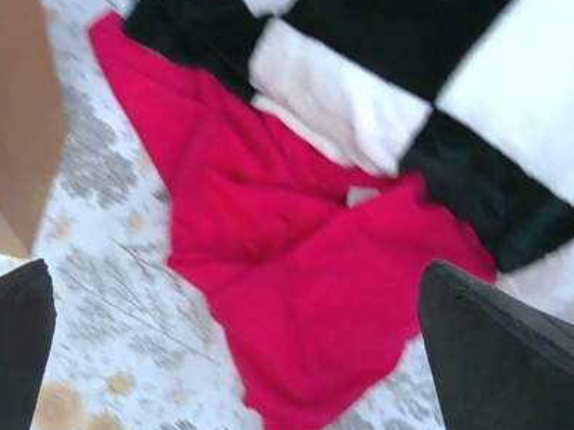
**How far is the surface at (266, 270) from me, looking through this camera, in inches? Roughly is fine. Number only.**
21

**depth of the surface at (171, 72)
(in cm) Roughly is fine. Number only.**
57

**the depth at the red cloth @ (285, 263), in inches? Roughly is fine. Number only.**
21

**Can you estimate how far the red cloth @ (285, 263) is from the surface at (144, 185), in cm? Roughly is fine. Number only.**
14

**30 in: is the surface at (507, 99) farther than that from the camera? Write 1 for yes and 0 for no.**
0

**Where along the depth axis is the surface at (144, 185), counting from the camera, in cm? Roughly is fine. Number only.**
55

